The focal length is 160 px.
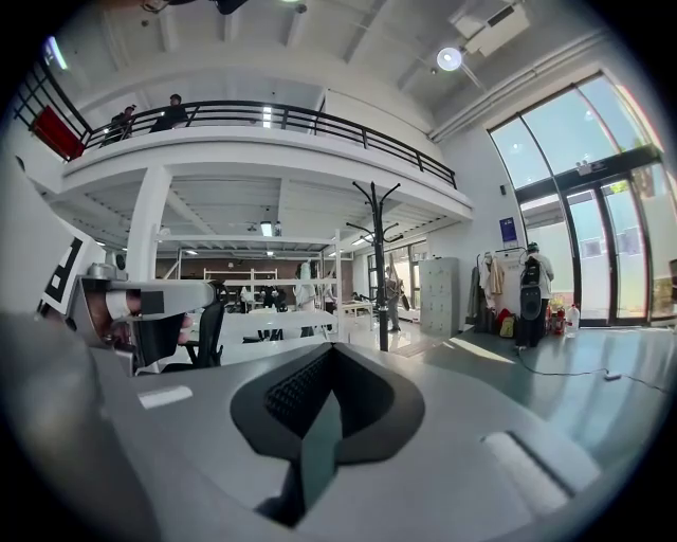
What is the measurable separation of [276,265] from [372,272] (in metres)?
3.417

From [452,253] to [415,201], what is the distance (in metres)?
1.974

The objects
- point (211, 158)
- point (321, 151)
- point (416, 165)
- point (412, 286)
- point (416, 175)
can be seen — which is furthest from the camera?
point (412, 286)

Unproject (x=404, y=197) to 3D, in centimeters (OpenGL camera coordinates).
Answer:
(96.3, 100.8, -210.8)

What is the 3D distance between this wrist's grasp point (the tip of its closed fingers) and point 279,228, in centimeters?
162.4

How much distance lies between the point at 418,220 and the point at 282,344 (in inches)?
151.19

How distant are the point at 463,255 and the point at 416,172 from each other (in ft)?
7.452

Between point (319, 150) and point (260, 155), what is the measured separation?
0.631m

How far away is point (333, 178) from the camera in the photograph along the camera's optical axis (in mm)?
1677

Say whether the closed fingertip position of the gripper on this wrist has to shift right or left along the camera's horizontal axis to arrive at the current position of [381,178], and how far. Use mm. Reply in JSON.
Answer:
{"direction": "right", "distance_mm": 558}

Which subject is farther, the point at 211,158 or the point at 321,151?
the point at 321,151

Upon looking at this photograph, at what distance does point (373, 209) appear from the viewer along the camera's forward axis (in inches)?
34.32

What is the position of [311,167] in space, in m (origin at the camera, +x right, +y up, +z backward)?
(-0.281, 1.043, -1.509)

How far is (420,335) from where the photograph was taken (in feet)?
10.927

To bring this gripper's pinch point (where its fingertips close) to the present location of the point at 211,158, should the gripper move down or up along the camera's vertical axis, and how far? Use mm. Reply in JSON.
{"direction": "up", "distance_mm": 1116}

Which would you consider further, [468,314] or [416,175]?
[468,314]

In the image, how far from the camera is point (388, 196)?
2.080m

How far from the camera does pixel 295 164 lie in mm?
1447

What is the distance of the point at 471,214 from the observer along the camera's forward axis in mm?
2794

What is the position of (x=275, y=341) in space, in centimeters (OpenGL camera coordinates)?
(-77.1, -91.8, -178.5)

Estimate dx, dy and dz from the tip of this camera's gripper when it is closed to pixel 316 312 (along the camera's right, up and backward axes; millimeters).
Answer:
(-254, -508, -1787)

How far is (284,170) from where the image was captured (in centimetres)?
148.2

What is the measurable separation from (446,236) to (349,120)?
326.5cm

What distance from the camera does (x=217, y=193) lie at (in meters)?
2.029

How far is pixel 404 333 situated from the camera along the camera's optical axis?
3.517 metres

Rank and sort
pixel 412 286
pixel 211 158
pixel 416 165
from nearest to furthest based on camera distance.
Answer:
pixel 211 158
pixel 416 165
pixel 412 286

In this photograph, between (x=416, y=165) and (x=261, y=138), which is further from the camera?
(x=416, y=165)
